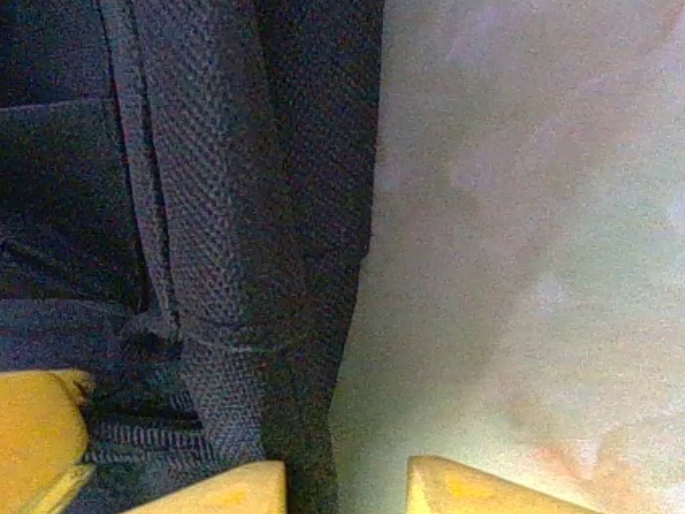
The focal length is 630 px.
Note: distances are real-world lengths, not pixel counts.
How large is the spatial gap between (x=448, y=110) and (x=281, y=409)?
0.183 feet

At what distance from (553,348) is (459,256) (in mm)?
21

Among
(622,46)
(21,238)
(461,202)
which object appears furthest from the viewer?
(21,238)

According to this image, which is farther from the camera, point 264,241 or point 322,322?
point 322,322

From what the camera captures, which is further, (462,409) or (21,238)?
(21,238)

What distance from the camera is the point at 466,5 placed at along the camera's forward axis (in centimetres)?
10.2

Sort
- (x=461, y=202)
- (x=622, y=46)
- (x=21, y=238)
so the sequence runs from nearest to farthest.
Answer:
(x=622, y=46) < (x=461, y=202) < (x=21, y=238)

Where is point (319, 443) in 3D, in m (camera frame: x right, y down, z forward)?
(-0.004, 0.029, 0.098)

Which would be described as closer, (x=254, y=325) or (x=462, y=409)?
(x=254, y=325)

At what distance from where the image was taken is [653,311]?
3.38 inches

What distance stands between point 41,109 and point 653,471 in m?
0.12

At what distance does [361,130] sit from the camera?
107 mm

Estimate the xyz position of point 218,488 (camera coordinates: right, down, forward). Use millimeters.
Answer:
(-16, 30, 81)

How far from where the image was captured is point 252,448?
9.4 cm

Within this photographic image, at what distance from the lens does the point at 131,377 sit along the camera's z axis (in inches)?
5.27

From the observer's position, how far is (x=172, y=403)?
0.391 ft

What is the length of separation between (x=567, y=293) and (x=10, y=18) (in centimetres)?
12.1

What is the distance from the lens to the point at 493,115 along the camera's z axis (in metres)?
0.10

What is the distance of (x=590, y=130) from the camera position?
90mm

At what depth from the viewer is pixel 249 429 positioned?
92mm

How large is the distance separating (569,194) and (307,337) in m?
0.04

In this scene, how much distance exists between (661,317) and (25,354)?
170 mm

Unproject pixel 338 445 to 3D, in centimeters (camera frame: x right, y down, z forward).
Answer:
(-0.1, 3.9, 13.1)
